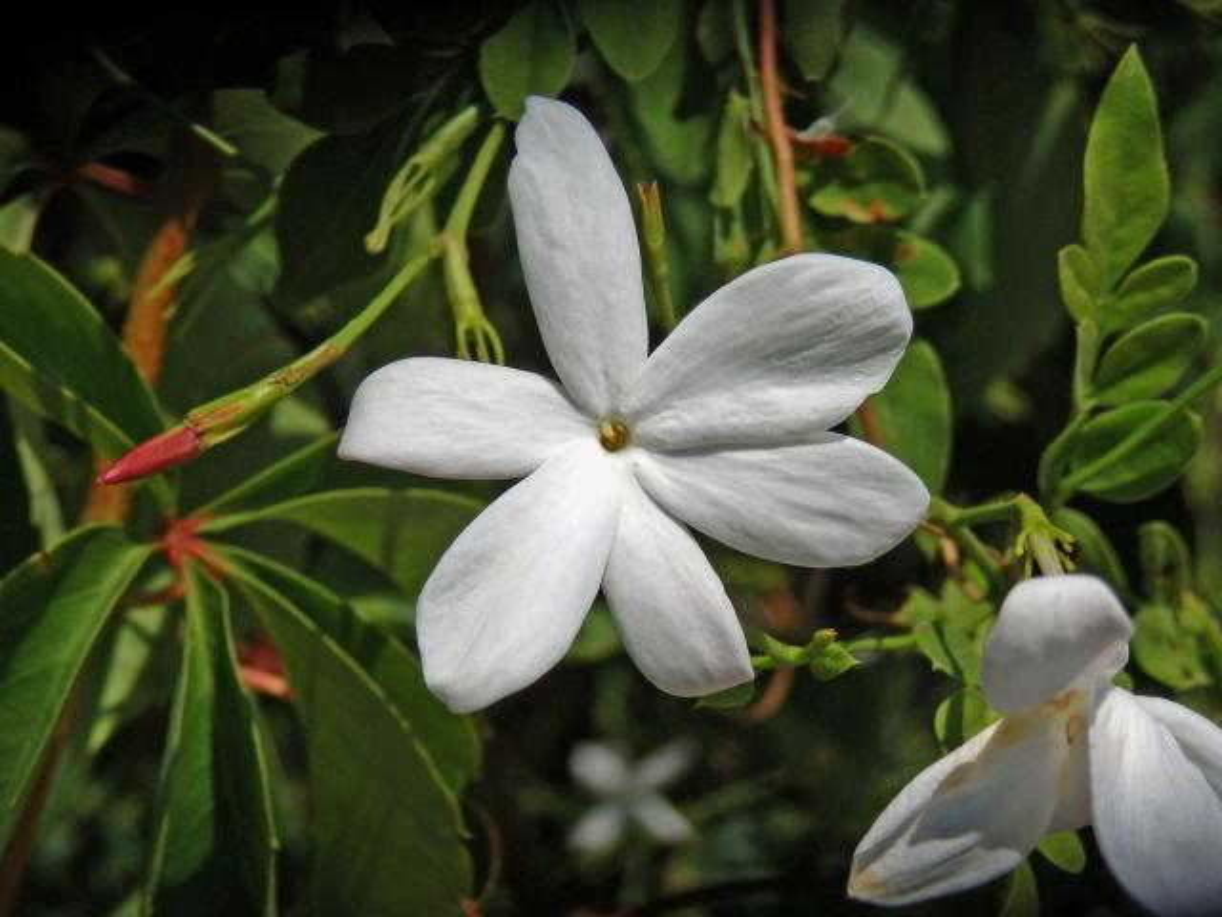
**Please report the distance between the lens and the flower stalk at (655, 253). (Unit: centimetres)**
15.5

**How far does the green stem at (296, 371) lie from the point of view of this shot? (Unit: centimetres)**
15.1

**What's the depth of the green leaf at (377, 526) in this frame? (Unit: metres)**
0.179

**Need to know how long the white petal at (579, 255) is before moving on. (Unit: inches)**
0.8

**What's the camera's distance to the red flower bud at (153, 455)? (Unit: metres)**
0.146

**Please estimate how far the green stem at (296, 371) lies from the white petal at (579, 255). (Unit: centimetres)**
2.0

